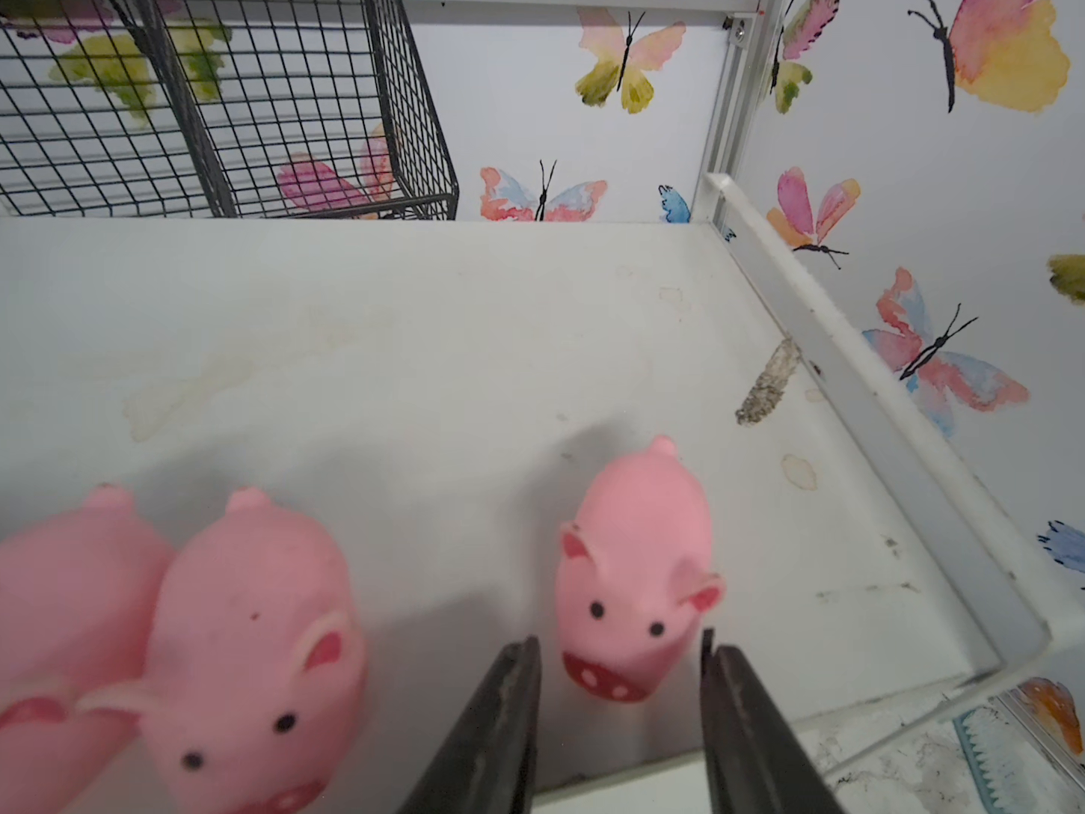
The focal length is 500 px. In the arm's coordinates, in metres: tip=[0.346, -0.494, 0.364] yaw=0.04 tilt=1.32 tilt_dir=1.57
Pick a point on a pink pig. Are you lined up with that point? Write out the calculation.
Pink pig: at (246, 696)
Going straight down, the gripper lands at: (615, 664)
Error right in the image ≈ -0.057 m
Error up in the image ≈ -0.012 m
Image right, in the arm's axes = (cos(yaw), sin(yaw)) = (cos(0.04), sin(0.04)) = (0.999, 0.040)
Image up, in the arm's axes = (-sin(yaw), cos(yaw)) = (-0.040, 0.999)
Move = error right × image right + error up × image up = -0.057 × (0.999, 0.040) + (-0.012) × (-0.040, 0.999) = (-0.056, -0.014) m
New position = tip + move = (0.346, -0.494) + (-0.056, -0.014) = (0.290, -0.508) m
Length of the move = √((-0.056)² + (-0.014)²) = 0.058 m
Lined up (within 0.02 m)? 0.058 ≥ 0.02, so no
